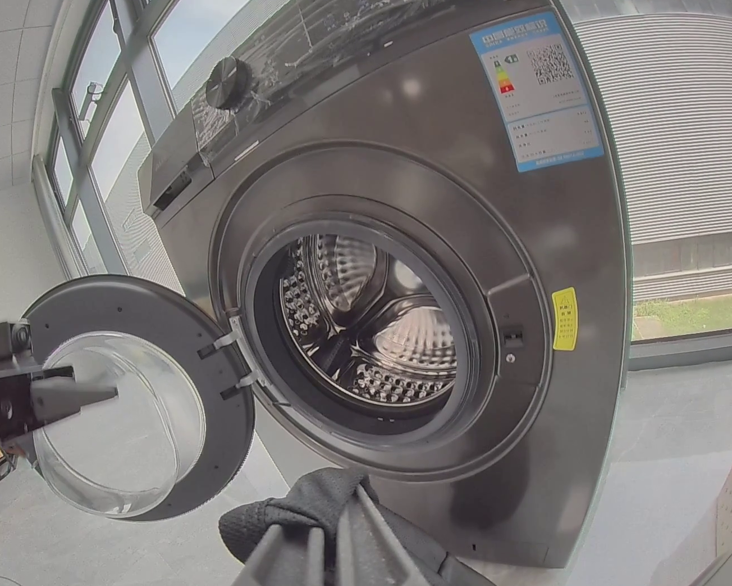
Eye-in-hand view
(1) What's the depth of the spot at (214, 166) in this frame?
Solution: around 12.5 inches
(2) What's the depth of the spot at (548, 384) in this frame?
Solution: around 9.8 inches
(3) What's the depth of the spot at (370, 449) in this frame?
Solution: around 16.0 inches
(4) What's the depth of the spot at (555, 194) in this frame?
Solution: around 7.8 inches
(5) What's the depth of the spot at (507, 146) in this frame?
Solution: around 7.8 inches
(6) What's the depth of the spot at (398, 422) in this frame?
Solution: around 16.0 inches
